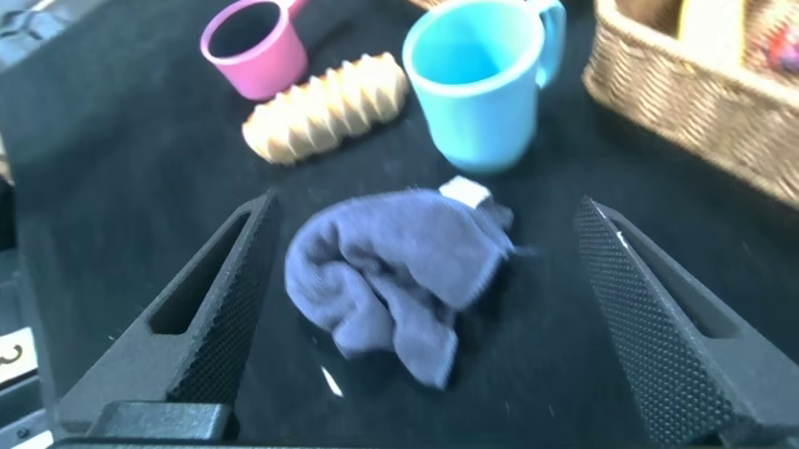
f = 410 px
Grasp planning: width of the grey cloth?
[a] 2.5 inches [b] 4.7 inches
b
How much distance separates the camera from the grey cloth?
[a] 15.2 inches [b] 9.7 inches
b
